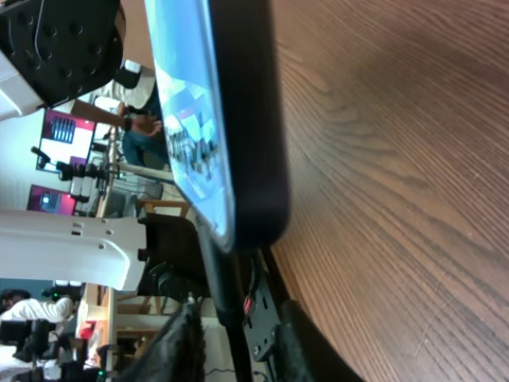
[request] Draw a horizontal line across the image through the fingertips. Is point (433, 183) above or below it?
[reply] Above
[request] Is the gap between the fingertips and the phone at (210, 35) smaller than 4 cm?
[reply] No
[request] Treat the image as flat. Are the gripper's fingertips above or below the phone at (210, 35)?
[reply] Below
